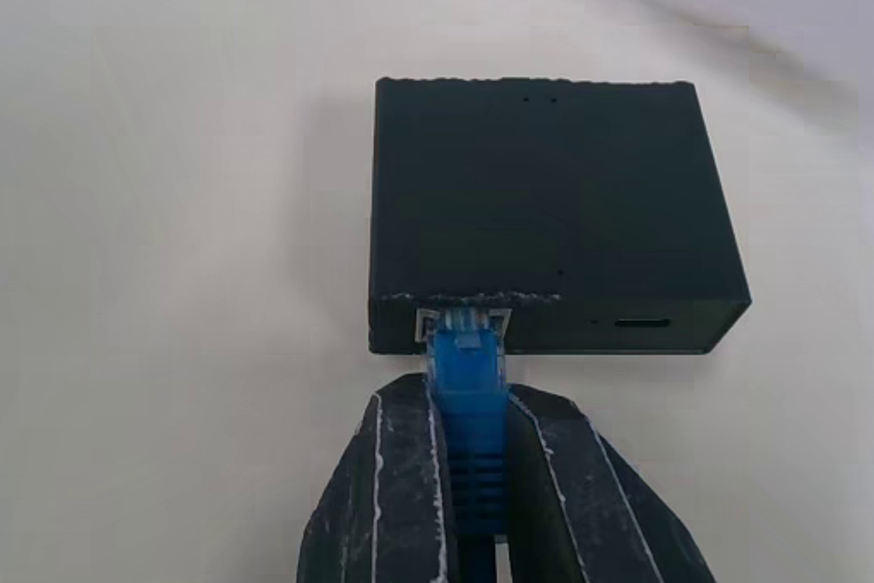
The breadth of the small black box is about 2.1 inches.
